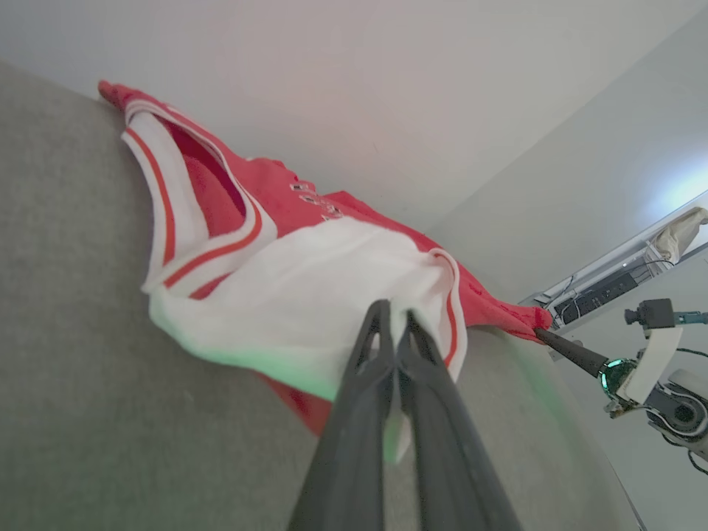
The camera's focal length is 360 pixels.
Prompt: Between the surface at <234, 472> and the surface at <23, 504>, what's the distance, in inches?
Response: About 2.8 inches

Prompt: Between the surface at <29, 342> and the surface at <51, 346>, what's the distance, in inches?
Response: About 0.3 inches

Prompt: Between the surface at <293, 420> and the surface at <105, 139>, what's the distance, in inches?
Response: About 8.7 inches

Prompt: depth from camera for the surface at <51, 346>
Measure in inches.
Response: About 6.1 inches

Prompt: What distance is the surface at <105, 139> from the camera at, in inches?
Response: About 10.1 inches

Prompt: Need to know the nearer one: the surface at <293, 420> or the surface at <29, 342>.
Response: The surface at <29, 342>

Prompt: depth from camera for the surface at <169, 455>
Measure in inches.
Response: About 6.1 inches

